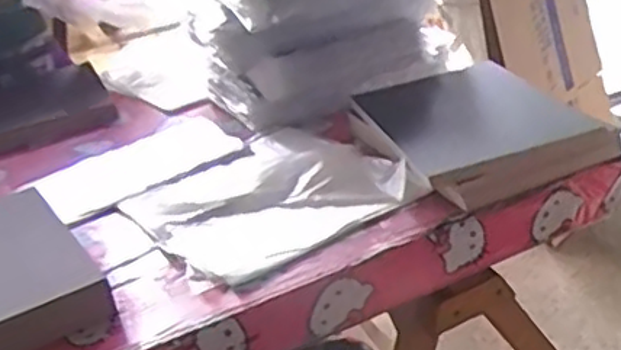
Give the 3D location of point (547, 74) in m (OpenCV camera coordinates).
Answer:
(0.759, -0.323, 2.552)

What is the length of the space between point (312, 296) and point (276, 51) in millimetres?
571

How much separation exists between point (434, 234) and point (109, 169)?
702 millimetres

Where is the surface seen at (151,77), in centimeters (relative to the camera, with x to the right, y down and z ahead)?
(-33.3, -20.9, 187.4)

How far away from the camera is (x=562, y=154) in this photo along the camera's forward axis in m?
1.044

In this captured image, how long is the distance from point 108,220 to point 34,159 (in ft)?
1.492

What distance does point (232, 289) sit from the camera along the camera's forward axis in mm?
990

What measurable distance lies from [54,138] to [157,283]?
2.361ft

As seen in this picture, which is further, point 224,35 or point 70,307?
point 224,35

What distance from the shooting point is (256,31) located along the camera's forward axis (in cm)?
137.4

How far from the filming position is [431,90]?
1.390 m

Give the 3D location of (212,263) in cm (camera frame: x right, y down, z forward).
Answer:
(-11.9, 11.3, 107.1)

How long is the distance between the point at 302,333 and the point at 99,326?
23.0 centimetres

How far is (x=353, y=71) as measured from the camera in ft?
4.858

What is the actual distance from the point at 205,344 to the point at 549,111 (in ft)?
2.376

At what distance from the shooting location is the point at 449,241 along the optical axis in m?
0.998

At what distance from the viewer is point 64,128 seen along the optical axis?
5.559 feet

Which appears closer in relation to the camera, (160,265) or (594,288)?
(160,265)

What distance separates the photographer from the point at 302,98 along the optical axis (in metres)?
1.488

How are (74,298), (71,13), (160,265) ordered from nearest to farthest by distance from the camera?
1. (74,298)
2. (160,265)
3. (71,13)

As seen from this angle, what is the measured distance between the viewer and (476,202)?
1.030 m

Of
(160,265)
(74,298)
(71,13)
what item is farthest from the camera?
(71,13)
